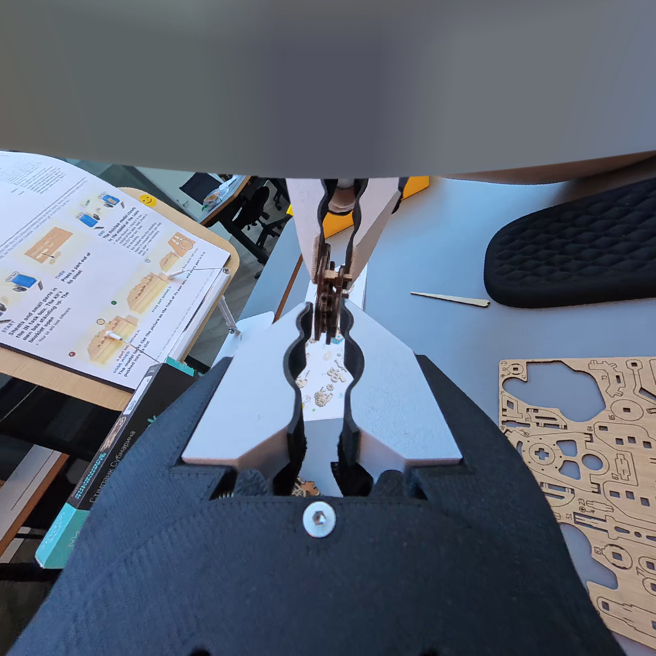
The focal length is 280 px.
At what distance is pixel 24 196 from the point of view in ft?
1.300

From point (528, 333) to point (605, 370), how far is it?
0.198 feet

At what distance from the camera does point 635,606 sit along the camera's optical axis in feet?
0.485

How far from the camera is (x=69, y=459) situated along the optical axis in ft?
3.878

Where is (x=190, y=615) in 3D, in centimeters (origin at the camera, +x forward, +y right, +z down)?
(4.0, -2.0, 4.2)

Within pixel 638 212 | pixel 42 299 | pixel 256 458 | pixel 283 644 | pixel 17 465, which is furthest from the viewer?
pixel 17 465

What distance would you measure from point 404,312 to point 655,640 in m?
0.299

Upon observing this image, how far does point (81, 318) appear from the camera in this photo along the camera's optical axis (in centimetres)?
37.9

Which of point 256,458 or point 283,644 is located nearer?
point 283,644

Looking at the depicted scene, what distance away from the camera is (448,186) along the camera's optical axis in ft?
1.551

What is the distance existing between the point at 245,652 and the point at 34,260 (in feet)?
1.738

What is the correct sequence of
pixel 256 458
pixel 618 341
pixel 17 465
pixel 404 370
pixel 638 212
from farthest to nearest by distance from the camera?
pixel 17 465
pixel 638 212
pixel 618 341
pixel 404 370
pixel 256 458

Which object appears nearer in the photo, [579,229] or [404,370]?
[404,370]

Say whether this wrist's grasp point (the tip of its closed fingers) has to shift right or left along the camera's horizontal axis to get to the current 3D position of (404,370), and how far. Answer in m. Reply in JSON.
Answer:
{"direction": "right", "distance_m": 0.025}

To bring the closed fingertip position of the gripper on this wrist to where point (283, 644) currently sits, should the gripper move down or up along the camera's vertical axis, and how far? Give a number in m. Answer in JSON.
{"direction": "down", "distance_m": 0.058}

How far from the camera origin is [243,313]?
70.1 cm

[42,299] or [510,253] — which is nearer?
[510,253]

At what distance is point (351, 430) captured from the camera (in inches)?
2.79

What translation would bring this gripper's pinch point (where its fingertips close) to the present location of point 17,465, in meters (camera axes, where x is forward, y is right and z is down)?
(1.424, -1.775, 0.800)

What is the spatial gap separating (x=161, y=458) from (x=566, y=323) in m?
0.311

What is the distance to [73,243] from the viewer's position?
402 millimetres

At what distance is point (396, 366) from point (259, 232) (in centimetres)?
389.7

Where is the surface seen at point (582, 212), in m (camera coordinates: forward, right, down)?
(0.275, 0.254, -0.116)

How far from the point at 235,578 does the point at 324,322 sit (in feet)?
0.389

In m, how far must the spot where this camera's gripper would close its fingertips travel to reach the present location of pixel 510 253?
0.257

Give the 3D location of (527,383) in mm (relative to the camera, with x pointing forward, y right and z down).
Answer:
(238, 173, 48)

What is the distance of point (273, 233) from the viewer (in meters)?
3.112
